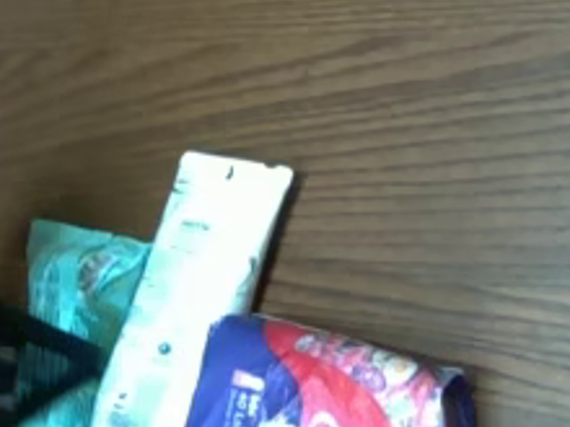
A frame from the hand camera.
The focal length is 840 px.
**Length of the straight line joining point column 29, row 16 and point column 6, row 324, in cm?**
24.9 cm.

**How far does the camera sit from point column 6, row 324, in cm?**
37.7 cm.

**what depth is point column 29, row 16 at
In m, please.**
0.552 m.

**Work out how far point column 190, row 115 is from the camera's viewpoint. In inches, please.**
18.8 in.

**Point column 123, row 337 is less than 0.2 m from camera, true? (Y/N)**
N.

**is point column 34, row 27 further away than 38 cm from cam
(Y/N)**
Y.

